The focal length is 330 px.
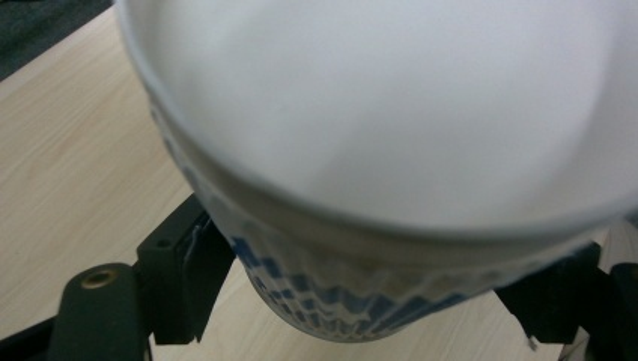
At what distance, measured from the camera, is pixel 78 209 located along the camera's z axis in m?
0.306

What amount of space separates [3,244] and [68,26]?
124.6 cm

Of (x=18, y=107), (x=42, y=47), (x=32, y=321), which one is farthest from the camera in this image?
(x=42, y=47)

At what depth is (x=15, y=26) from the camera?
45.70 inches

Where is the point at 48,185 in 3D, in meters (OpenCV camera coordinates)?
(-0.261, 0.005, 0.312)

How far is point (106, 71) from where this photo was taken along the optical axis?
36.1 centimetres

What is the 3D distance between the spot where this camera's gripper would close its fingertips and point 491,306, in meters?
0.256

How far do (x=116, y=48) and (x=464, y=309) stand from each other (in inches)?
18.08

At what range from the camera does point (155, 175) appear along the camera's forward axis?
0.321 meters

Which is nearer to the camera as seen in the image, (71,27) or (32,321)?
(32,321)

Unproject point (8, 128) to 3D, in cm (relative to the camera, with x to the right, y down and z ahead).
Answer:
(-31.7, -5.3, 32.9)

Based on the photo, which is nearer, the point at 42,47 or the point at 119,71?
the point at 119,71

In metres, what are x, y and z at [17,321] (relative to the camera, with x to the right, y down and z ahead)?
(-0.251, 0.117, 0.270)

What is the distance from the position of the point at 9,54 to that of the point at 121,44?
45.37 inches

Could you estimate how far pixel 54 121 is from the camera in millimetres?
336

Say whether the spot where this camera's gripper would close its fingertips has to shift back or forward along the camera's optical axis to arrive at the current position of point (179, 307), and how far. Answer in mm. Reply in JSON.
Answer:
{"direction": "back", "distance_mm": 49}

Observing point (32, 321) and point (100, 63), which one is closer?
point (32, 321)

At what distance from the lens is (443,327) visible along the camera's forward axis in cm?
28.7

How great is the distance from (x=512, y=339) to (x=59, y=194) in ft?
1.438

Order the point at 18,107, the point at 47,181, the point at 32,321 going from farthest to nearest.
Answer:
the point at 18,107
the point at 47,181
the point at 32,321

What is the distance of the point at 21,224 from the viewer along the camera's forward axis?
297mm

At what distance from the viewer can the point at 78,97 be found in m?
0.347

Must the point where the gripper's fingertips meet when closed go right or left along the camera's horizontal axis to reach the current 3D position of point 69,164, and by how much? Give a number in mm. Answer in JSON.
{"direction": "left", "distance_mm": 257}

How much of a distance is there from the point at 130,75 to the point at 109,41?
5.9cm

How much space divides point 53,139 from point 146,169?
0.103 meters

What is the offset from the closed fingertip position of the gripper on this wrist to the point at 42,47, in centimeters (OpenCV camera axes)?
(-98.0, -47.5, 102.2)

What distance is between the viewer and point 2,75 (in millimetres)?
1088
